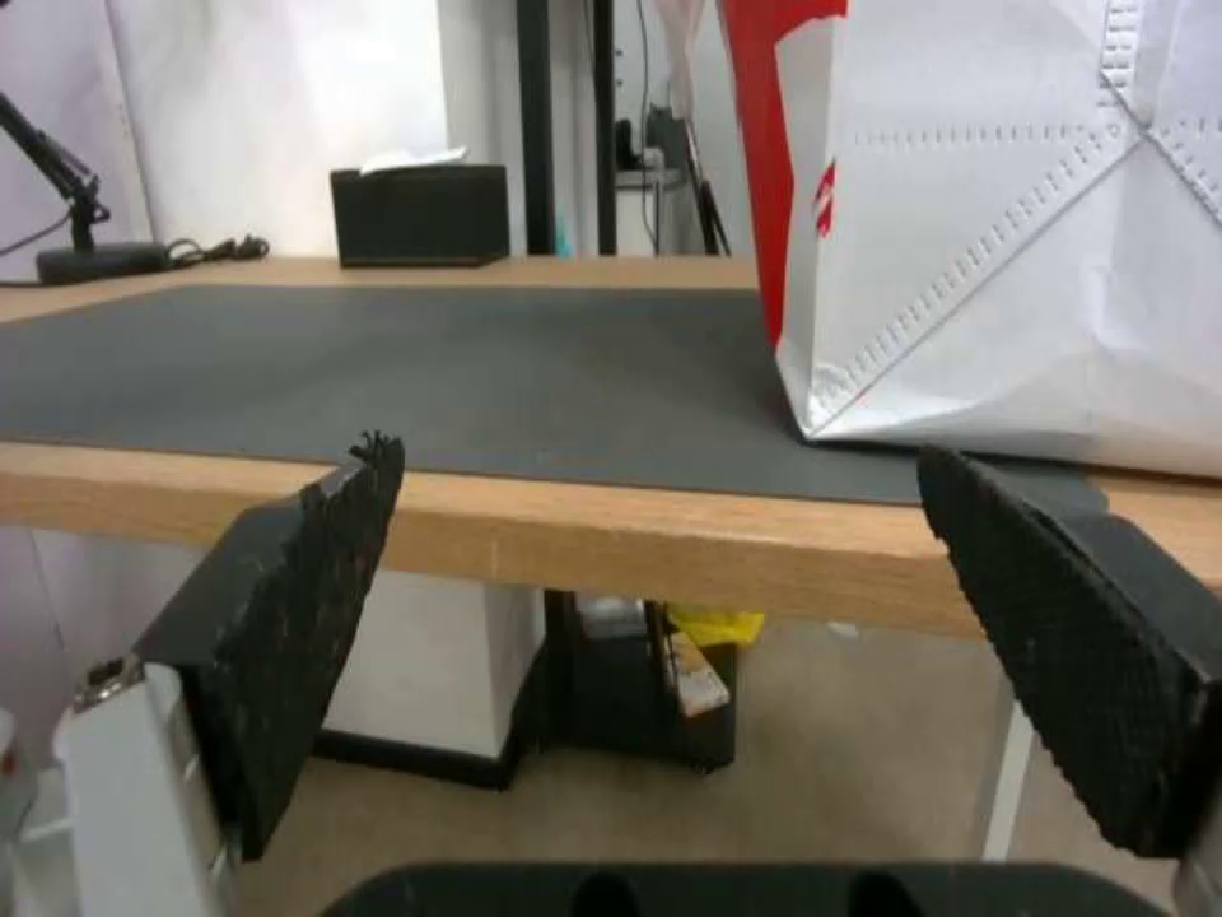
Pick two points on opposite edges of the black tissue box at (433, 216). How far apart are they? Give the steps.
Physical size ≈ 22.1 cm
Edge pixels: (335, 221), (507, 213)
Size in the image = √((507 - 335)² + (221 - 213)²) = 172 px
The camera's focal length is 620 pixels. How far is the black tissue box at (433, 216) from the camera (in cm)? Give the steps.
Distance = focal length · physical size / size in the image = 620 · 22.1 / 172 = 79.7 cm
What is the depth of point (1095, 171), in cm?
20.6
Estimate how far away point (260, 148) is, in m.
0.946
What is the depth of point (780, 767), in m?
1.184
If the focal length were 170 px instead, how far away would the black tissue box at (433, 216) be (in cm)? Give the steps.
Distance = focal length · physical size / size in the image = 170 · 22.1 / 172 = 21.8 cm
